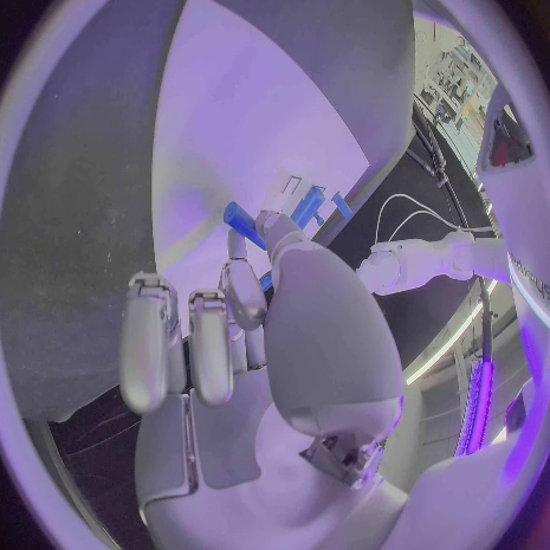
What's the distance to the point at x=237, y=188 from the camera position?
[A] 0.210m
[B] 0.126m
[B] 0.126m
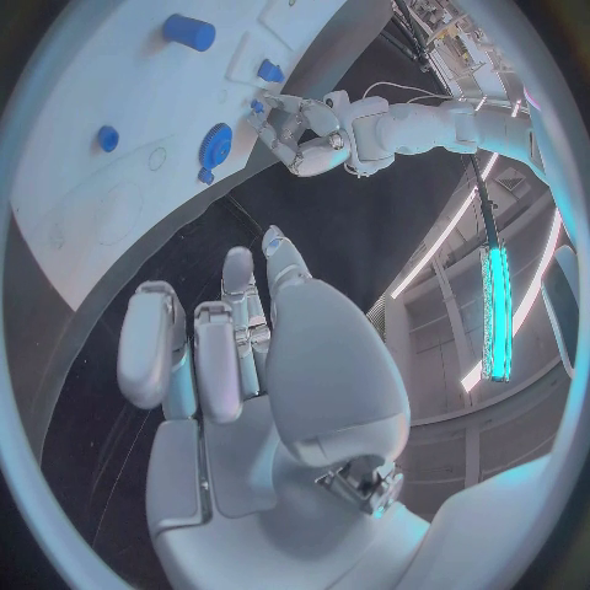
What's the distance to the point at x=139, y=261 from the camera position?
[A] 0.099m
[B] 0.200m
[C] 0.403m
[B] 0.200m
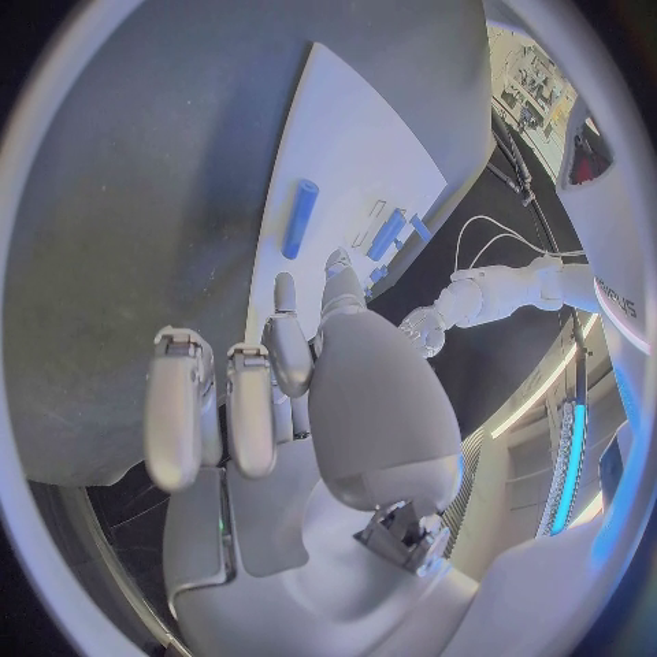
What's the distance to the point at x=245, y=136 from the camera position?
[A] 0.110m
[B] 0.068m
[B] 0.068m
